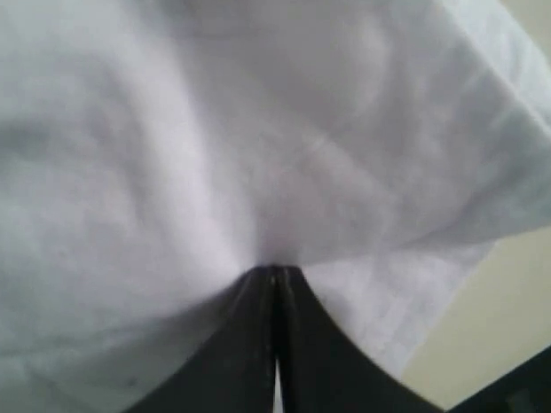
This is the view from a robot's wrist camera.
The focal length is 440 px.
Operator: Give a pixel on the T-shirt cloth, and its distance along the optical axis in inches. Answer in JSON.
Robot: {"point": [212, 124], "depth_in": 3.9}
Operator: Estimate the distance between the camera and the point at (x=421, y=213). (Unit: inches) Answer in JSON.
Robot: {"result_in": 4.9}
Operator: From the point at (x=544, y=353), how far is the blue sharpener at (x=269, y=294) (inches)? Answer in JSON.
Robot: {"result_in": null}
